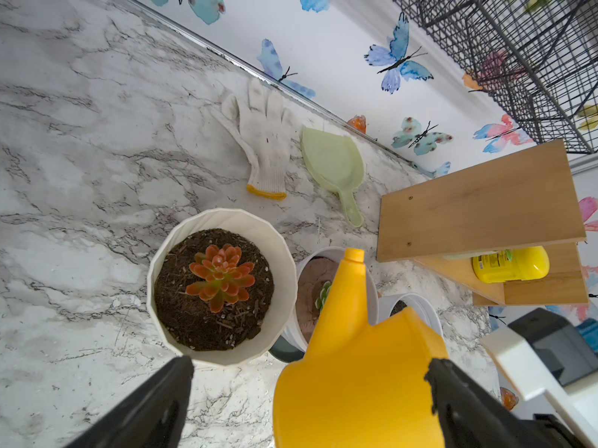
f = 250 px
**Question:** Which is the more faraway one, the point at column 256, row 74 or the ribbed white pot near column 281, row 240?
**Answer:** The point at column 256, row 74

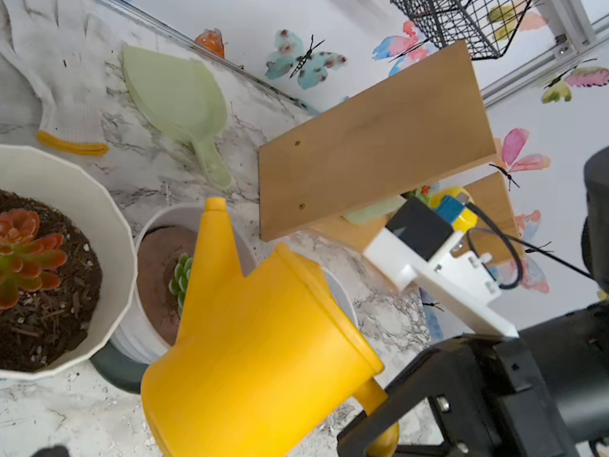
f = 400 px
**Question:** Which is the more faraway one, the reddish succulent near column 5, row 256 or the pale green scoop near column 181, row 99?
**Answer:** The pale green scoop

